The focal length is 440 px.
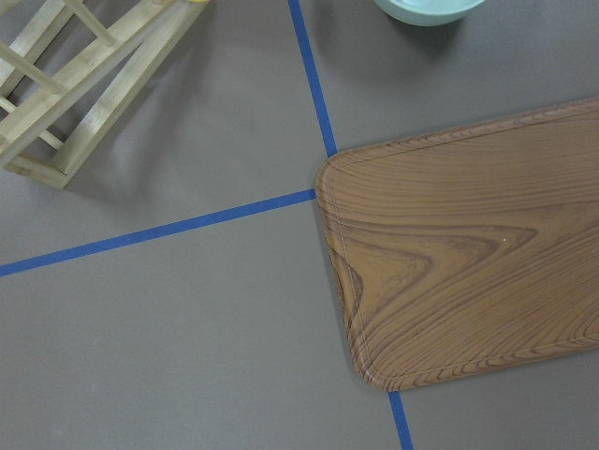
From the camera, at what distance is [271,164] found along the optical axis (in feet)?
1.32

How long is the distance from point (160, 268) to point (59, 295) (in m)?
0.10

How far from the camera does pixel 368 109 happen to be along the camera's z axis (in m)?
0.40

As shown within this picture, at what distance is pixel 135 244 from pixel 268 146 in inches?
5.95

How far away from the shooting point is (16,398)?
1.282 ft

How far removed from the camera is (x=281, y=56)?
410 millimetres

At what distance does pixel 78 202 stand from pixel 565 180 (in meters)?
0.44

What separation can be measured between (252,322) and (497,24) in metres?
0.36

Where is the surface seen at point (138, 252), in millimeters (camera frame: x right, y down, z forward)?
(-147, 23, 398)

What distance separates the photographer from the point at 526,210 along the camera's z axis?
1.231ft

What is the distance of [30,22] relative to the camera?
0.41 m

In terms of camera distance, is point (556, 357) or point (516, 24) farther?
point (516, 24)

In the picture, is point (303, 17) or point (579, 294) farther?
point (303, 17)

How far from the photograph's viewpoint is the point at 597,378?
374mm

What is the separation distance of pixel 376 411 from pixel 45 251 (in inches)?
13.08

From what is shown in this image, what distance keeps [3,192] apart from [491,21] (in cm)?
48.5

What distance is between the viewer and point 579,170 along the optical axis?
0.38m

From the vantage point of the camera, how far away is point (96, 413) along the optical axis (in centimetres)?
38.7

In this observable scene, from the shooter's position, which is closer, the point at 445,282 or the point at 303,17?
the point at 445,282

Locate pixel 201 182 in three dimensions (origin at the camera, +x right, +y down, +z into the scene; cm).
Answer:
(-9.1, -4.2, 40.2)

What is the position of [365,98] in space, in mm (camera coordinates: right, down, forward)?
(61, -119, 403)
